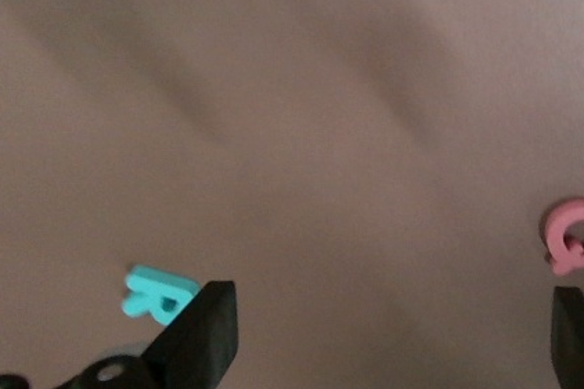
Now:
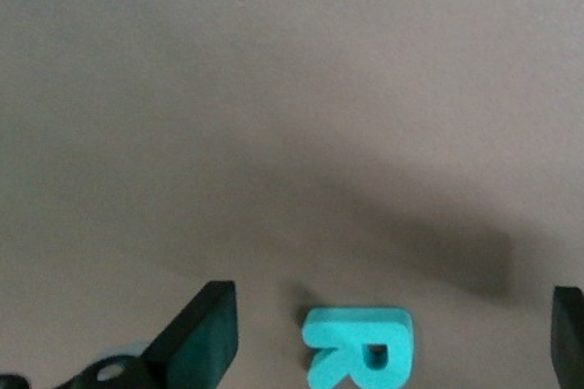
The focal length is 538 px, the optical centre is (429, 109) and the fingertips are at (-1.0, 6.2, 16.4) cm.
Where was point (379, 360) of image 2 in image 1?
[171, 306]
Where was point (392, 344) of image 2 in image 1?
[180, 300]
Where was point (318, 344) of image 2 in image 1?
[135, 287]
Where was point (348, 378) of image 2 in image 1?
[148, 312]
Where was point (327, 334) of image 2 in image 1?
[141, 283]
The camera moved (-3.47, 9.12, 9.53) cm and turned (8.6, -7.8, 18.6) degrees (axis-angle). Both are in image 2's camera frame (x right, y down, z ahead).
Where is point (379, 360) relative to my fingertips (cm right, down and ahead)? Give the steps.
Match in image 1: (171, 306)
Lens distortion: small
Corrected for the turn = (171, 306) rotated by (-8.6, 7.8, -18.6) degrees = (329, 455)
Disparity in y = 455 - 360 = 95 px
Pixels from centre = 455 - 109 = 346 px
Depth = (focal length × move down - pixels from centre × move ahead) / disparity = (538 × 9.12 - 346 × 9.53) / 95 = (4906.56 - 3297.38) / 95 = 1609.18 / 95 = 16.9 cm
Right of the camera = (x - centre x) × depth / focal length = (379 - 429) × 16.9 / 538 = -1.6 cm
Down from the camera = (y - centre y) × depth / focal length = (360 - 109) × 16.9 / 538 = 7.9 cm
From the fingertips = (right, down, depth) - fingertips = (-1.6, 7.9, 16.9) - (-1.0, 6.2, 16.4) = (-0.6, 1.7, 0.5) cm
Would the fingertips close on that exact spot? maybe
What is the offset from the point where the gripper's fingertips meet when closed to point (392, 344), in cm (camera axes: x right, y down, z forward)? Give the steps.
Match in image 1: (180, 300)
Lens distortion: small
Corrected for the turn = (180, 300) rotated by (-8.6, 7.8, -18.6) degrees = (335, 446)
Disparity in y = 446 - 344 = 102 px
Pixels from centre = 446 - 109 = 337 px
Depth = (focal length × move down - pixels from centre × move ahead) / disparity = (538 × 9.12 - 337 × 9.53) / 102 = (4906.56 - 3211.61) / 102 = 1694.95 / 102 = 16.6 cm
Right of the camera = (x - centre x) × depth / focal length = (392 - 429) × 16.6 / 538 = -1.1 cm
Down from the camera = (y - centre y) × depth / focal length = (344 - 109) × 16.6 / 538 = 7.3 cm
From the fingertips = (right, down, depth) - fingertips = (-1.1, 7.3, 16.6) - (-1.0, 6.2, 16.4) = (-0.1, 1.1, 0.2) cm
Would the fingertips close on that exact spot? maybe
